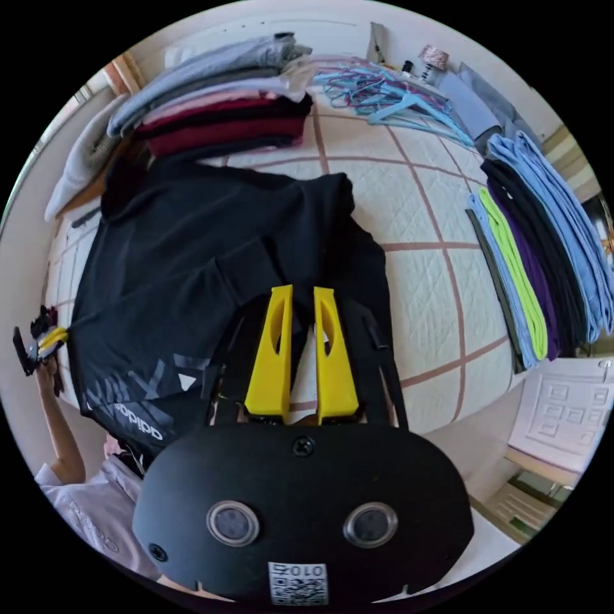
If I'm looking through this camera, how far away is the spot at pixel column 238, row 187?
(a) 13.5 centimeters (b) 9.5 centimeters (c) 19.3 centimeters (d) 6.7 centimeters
(c)
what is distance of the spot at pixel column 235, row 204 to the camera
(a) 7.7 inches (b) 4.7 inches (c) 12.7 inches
(a)
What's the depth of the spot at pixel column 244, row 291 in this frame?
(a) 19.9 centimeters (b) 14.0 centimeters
(a)
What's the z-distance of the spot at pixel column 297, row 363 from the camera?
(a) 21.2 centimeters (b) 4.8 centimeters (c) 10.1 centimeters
(a)
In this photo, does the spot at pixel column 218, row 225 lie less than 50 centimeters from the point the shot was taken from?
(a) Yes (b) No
(a)
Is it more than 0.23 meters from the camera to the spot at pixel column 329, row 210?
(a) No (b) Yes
(a)
